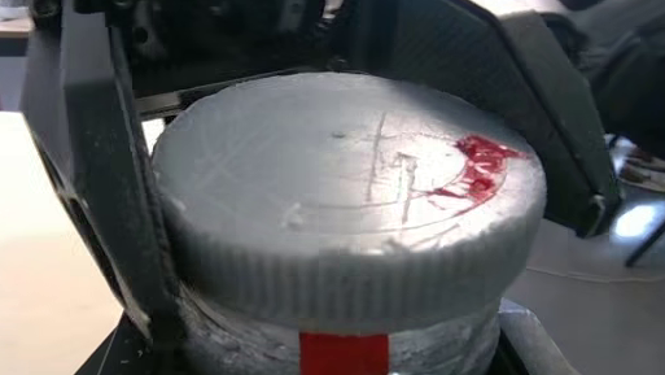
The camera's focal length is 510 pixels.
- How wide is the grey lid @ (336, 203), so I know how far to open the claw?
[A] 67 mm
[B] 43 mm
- B
